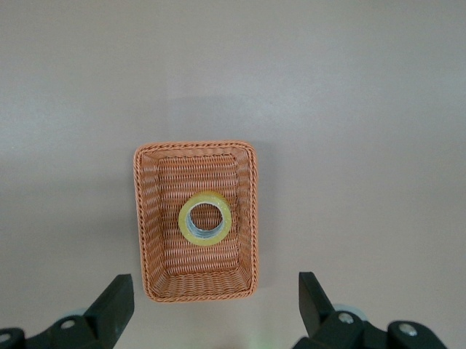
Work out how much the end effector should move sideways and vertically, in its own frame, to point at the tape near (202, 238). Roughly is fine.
left by 5cm; down by 12cm

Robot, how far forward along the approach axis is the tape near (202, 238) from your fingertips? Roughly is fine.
43cm

